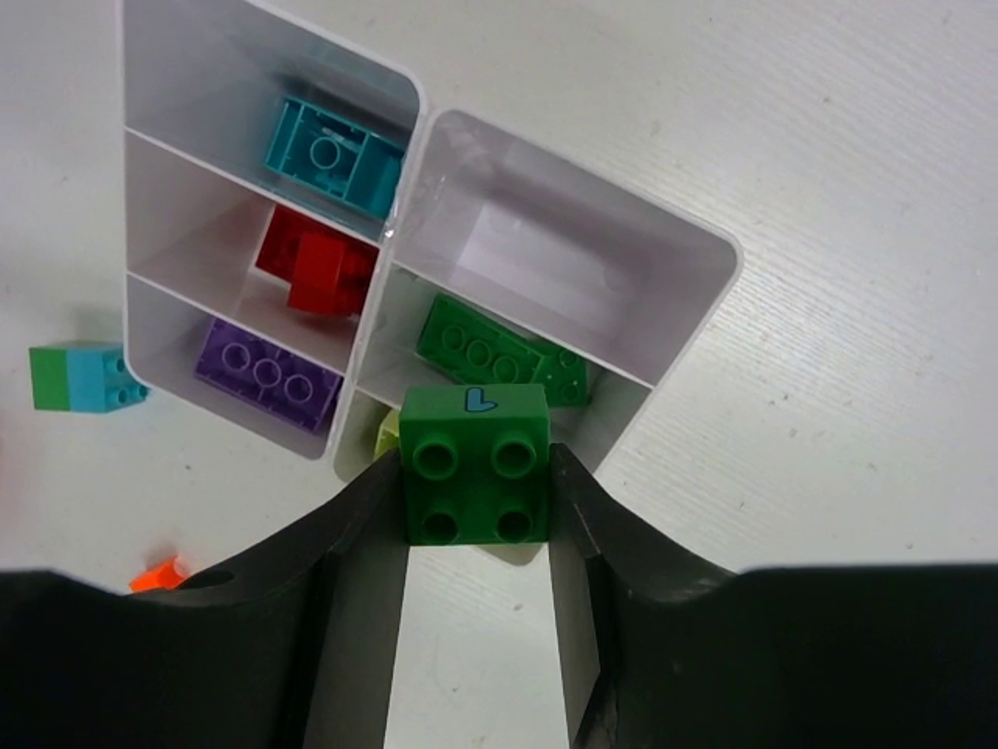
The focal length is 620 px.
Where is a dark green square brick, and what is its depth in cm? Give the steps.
Pixel: (473, 443)
Edge pixels: (473, 385), (477, 543)
Size in the image = √((477 − 473)² + (543 − 385)²) = 158 px
Physical size ≈ 3.5 cm
Distance from the camera = focal length × physical size ÷ size in the image = 620 × 3.5 ÷ 158 = 13.7 cm
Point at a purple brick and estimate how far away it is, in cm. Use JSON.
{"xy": [240, 362], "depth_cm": 27.7}
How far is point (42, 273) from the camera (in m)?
0.325
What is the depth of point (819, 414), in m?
0.302
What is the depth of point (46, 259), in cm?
32.4
